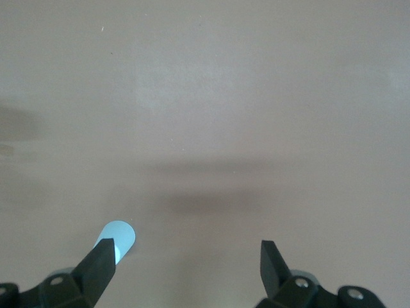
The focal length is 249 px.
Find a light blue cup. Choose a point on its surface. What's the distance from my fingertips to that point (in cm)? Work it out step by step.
Where the fingertips would meet: pixel (190, 245), depth ≈ 16.4 cm
Light blue cup: pixel (118, 234), depth ≈ 51.6 cm
Ahead = object depth − fingertip depth = 51.6 − 16.4 = 35.2 cm
Right of the fingertips ≈ -17.3 cm
Down from the fingertips ≈ 10.6 cm
Total distance = √(ahead² + right² + down²) = √(35.2² + (-17.3)² + 10.6²) = 40.6 cm
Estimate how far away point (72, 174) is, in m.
0.540
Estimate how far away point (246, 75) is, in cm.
52.4
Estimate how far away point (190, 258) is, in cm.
58.3
